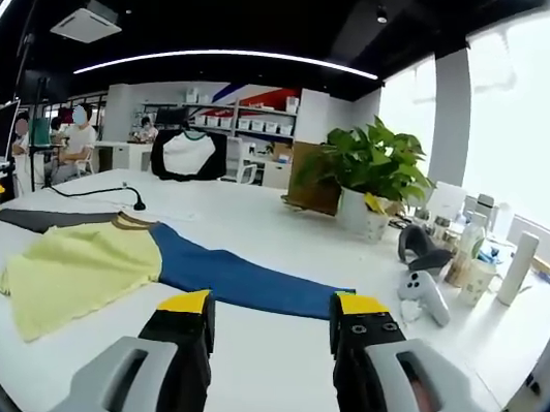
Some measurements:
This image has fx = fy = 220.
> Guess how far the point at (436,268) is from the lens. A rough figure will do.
14 in or so.
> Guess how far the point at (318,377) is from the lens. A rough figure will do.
7 in or so.
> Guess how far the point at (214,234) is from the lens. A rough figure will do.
20 in or so.
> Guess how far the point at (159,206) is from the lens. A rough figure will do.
24 in or so.
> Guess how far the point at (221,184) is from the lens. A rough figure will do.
42 in or so.
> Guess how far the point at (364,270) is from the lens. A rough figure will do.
17 in or so.
